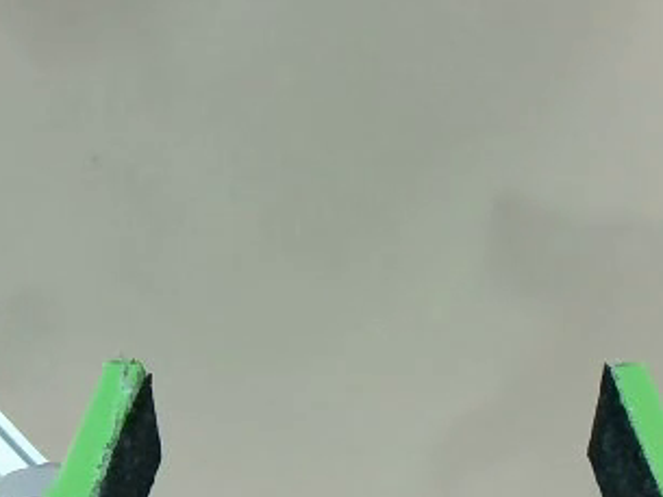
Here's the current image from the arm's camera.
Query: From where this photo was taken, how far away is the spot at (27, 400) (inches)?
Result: 13.9 inches
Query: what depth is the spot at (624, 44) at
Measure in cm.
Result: 31.3 centimetres
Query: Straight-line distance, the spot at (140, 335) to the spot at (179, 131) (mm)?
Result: 92 millimetres
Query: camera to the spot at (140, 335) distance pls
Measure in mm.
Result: 345 millimetres
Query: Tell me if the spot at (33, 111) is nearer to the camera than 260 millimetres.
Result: No
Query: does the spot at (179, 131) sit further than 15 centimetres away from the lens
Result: Yes
